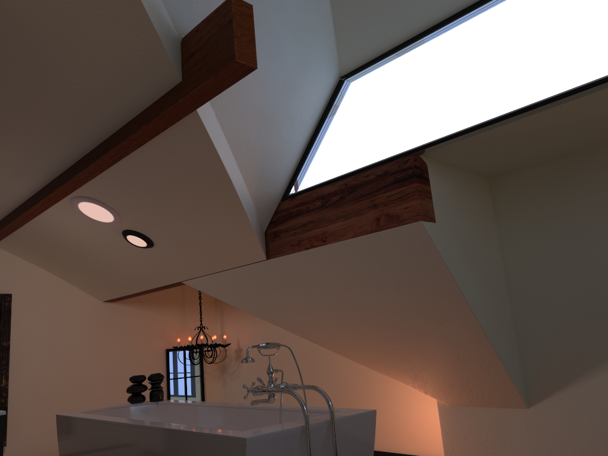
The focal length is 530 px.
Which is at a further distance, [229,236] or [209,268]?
[209,268]

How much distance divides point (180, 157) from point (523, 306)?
208 cm

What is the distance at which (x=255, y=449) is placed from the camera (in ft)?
6.88

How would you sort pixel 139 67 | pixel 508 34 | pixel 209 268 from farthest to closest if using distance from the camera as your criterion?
1. pixel 209 268
2. pixel 508 34
3. pixel 139 67

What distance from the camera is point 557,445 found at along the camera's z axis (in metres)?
2.84

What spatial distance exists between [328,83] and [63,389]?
374cm

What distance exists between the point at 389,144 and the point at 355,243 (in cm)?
57

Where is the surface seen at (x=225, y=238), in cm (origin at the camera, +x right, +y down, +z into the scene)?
(-51, -6, 339)

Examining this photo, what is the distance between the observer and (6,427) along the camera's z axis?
446 centimetres

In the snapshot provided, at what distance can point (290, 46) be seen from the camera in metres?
2.76

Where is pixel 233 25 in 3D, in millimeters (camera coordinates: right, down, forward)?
(-270, -849, 2002)

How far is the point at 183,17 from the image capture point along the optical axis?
7.33 feet

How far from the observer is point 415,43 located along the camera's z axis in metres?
2.79

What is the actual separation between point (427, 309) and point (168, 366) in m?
3.55

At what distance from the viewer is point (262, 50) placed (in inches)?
104

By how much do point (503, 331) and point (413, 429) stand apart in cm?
155

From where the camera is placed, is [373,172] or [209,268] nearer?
[373,172]

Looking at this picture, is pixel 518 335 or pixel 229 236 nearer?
pixel 518 335

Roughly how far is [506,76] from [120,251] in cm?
299

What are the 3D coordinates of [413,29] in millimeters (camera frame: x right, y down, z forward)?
(573, -1146, 2751)

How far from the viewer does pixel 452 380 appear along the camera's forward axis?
316 centimetres

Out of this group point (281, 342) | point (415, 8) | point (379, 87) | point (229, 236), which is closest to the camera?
point (415, 8)

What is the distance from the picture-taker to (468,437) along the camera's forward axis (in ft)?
10.5
